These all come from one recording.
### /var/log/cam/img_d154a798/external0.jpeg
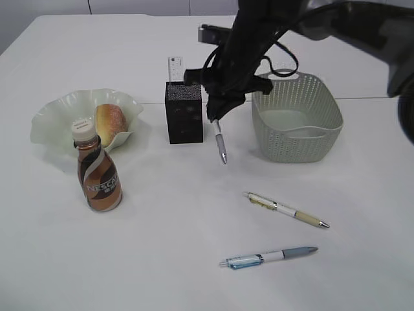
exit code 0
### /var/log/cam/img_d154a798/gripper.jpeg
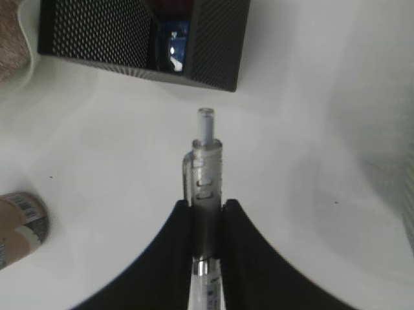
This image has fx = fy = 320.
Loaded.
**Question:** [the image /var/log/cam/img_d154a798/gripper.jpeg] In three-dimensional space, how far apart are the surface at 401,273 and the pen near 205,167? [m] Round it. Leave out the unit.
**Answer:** 0.19

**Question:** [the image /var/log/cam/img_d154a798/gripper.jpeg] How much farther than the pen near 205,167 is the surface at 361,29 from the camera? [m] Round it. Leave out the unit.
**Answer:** 0.10

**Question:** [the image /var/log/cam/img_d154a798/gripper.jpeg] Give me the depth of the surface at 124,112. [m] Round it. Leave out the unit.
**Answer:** 0.26

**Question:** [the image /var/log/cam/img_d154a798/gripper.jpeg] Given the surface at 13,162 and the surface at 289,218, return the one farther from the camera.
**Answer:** surface at 13,162

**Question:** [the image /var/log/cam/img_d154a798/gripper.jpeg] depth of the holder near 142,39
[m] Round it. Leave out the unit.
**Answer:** 0.23

